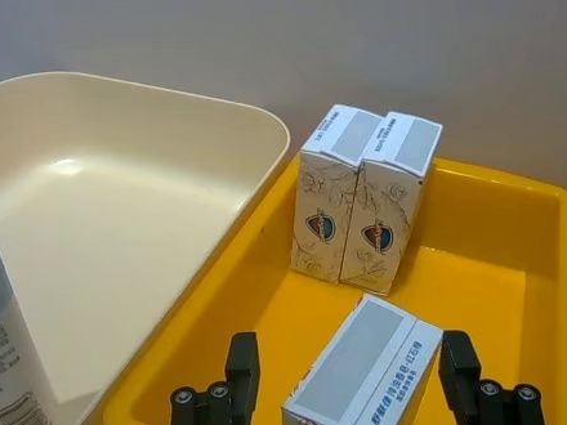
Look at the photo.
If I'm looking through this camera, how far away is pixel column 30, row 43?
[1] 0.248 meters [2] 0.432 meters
2
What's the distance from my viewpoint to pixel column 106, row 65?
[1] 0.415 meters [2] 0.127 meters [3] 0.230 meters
1
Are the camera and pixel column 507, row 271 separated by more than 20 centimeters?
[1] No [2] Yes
2
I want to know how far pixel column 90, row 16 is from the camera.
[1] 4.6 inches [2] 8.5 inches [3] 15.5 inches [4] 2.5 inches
3
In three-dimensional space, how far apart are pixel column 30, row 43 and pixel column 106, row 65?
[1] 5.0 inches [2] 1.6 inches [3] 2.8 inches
3
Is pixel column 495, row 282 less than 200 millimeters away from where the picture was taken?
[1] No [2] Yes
1
